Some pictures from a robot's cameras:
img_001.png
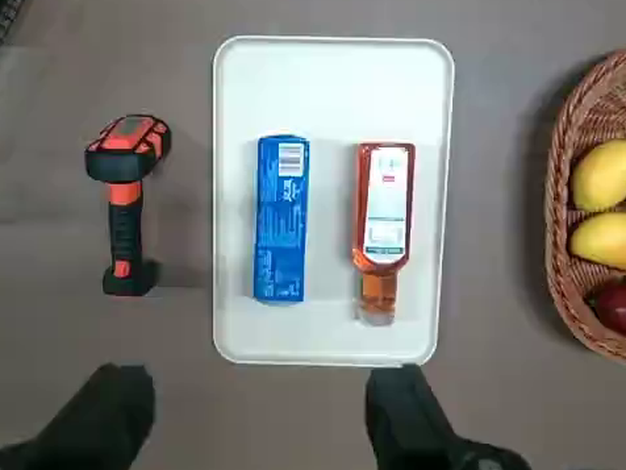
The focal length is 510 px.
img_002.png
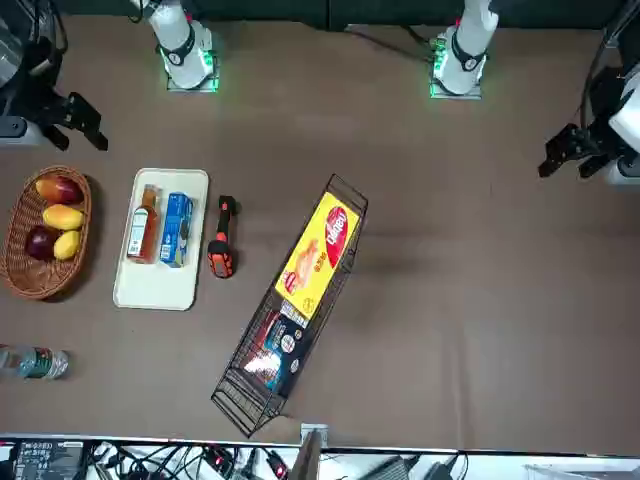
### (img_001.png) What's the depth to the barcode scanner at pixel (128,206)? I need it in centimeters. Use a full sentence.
The barcode scanner at pixel (128,206) is at a depth of 52.3cm.

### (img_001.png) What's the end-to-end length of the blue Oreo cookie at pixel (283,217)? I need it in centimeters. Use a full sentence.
The longest side of the blue Oreo cookie at pixel (283,217) is approximately 17.7cm.

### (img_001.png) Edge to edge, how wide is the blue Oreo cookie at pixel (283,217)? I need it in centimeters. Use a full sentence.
The true width of the blue Oreo cookie at pixel (283,217) is 5.4cm.

